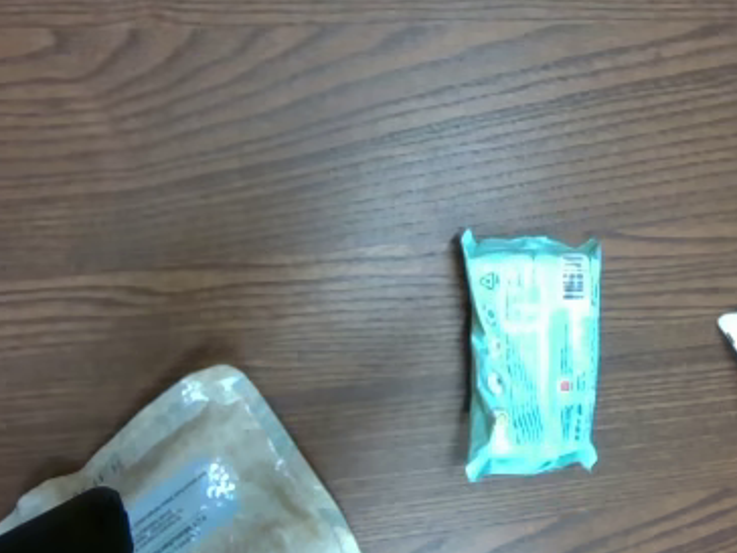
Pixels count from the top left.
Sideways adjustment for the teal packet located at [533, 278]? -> Right by 3.7 centimeters.
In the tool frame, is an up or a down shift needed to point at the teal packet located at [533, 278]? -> Down.
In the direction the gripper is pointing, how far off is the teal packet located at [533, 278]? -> 24.5 centimeters.
